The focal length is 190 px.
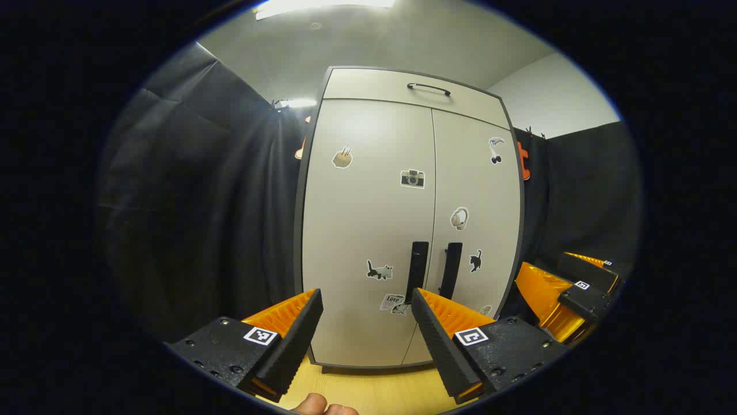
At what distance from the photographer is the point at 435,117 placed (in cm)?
35.4

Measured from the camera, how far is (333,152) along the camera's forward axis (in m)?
0.344

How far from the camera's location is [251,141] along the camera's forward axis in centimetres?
73.8

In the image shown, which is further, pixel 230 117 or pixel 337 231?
pixel 230 117

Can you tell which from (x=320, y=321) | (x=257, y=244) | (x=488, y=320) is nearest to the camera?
(x=488, y=320)

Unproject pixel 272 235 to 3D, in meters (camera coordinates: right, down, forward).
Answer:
(-0.535, 0.155, 0.923)

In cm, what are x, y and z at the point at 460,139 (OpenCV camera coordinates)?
(21.1, -18.4, 35.4)

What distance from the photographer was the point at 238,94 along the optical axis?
0.514 meters

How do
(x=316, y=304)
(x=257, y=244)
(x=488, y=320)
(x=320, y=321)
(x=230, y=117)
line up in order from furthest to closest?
(x=257, y=244) > (x=230, y=117) > (x=320, y=321) > (x=316, y=304) > (x=488, y=320)

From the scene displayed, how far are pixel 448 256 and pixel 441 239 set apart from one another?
0.182ft

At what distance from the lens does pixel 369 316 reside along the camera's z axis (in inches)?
13.55

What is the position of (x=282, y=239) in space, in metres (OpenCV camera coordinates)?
(-0.471, 0.178, 0.928)

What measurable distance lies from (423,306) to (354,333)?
1.129 ft

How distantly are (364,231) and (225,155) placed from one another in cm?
70.8

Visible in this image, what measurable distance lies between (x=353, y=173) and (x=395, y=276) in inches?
9.64

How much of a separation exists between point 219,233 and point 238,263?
0.232 m

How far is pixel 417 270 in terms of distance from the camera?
0.308 meters

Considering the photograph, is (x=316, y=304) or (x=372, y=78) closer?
(x=316, y=304)

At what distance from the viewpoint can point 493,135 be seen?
35.9 centimetres

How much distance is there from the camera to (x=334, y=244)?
0.341 metres

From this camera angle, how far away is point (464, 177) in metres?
0.351

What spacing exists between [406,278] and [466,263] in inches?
5.58

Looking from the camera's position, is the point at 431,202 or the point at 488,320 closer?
the point at 488,320
